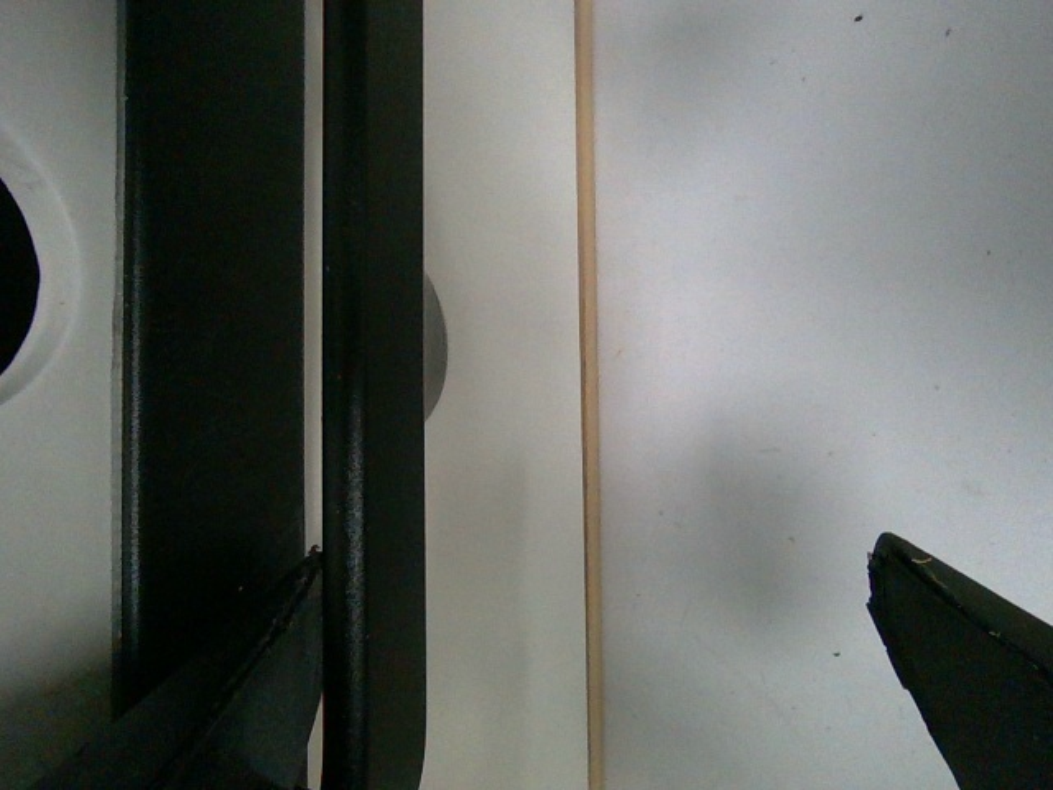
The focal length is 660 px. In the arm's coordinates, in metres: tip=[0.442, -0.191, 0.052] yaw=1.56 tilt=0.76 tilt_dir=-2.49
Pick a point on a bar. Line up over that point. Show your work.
Bar: at (371, 329)
Going straight down, the gripper lands at: (744, 492)
Error right in the picture ≈ -0.018 m
Error up in the picture ≈ 0.030 m
Picture right, in the arm's axes = (cos(yaw), sin(yaw)) = (cos(1.56), sin(1.56)) = (0.011, 1.000)
Picture up, in the arm's axes = (-sin(yaw), cos(yaw)) = (-1.000, 0.011)
Move = error right × picture right + error up × picture up = -0.018 × (0.011, 1.000) + 0.030 × (-1.000, 0.011) = (-0.030, -0.018) m
New position = tip + move = (0.442, -0.191) + (-0.030, -0.018) = (0.412, -0.209) m
Length of the move = √((-0.030)² + (-0.018)²) = 0.035 m
Lined up before the move (within 0.02 m)? 0.035 ≥ 0.02, so no
